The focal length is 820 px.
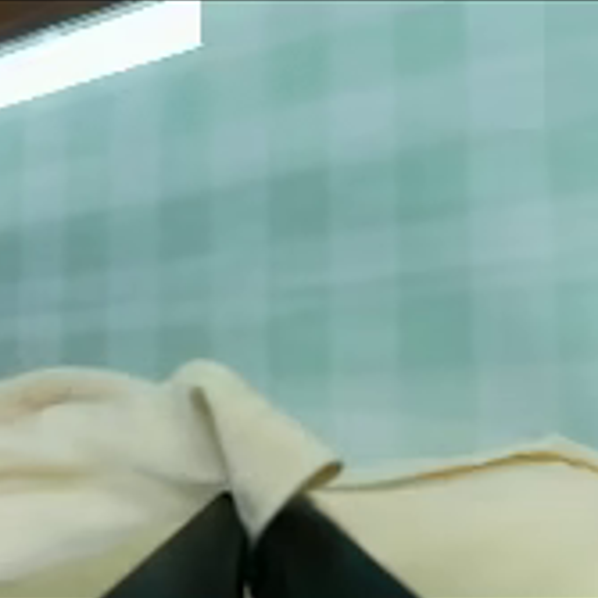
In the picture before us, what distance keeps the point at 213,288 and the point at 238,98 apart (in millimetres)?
123

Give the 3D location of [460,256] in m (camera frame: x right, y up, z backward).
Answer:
(0.085, 0.022, -0.443)

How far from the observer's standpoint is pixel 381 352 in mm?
446

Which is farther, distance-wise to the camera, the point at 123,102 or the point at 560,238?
the point at 123,102

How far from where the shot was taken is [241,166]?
20.29 inches

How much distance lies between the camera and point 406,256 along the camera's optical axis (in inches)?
17.95

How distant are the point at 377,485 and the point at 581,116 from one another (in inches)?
8.47

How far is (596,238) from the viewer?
1.364 ft

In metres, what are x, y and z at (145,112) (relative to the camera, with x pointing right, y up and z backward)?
(-0.104, 0.126, -0.557)

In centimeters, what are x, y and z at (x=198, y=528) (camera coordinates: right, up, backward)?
(-2.0, -4.6, -16.0)

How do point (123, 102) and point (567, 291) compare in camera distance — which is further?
point (123, 102)

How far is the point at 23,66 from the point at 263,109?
211 mm

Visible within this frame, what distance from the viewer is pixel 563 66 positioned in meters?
0.445

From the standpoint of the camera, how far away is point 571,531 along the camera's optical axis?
37.4cm

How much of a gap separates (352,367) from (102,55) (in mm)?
296

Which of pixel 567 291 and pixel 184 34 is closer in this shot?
pixel 567 291

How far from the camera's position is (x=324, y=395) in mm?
455

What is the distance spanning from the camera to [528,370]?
0.412 metres

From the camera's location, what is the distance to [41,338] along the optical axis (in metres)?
0.557

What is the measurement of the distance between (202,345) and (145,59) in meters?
0.207

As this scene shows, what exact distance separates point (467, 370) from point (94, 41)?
356mm
